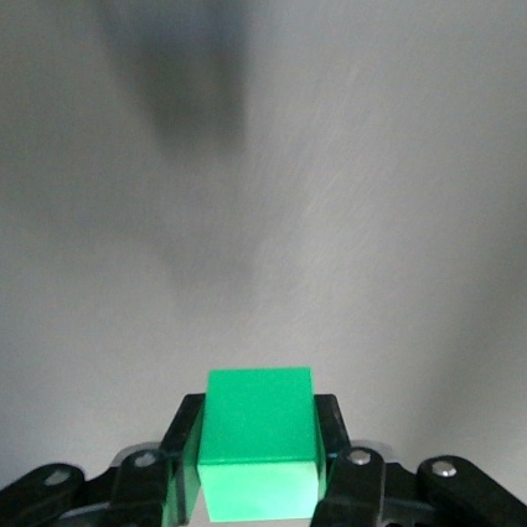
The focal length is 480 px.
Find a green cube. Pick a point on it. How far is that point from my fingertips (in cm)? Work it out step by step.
Where the fingertips would meet: pixel (262, 442), depth ≈ 16.4 cm
Green cube: pixel (259, 463), depth ≈ 13.2 cm
Forward = object depth - fingertip depth = 13.2 - 16.4 = -3.2 cm
Right of the fingertips ≈ 0.1 cm
Down from the fingertips ≈ -0.7 cm
Distance = √(forward² + right² + down²) = √((-3.2)² + 0.1² + (-0.7)²) = 3.3 cm
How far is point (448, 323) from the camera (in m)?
0.30
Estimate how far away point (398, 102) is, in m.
0.20
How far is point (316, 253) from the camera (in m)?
0.26
